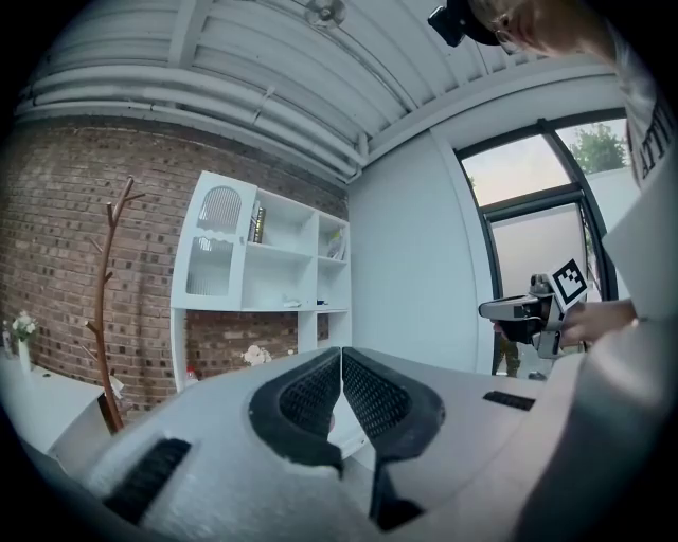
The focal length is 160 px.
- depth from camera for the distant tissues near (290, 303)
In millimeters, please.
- It's roughly 918mm from the lens.
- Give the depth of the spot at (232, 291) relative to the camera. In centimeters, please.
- That's 62.3cm.
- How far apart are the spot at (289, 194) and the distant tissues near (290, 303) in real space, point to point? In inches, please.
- Roughly 36.4in.
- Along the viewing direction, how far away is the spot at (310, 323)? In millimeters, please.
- About 925mm from the camera.
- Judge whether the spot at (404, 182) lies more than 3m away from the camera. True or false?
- False
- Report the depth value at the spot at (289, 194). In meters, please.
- 1.257m.
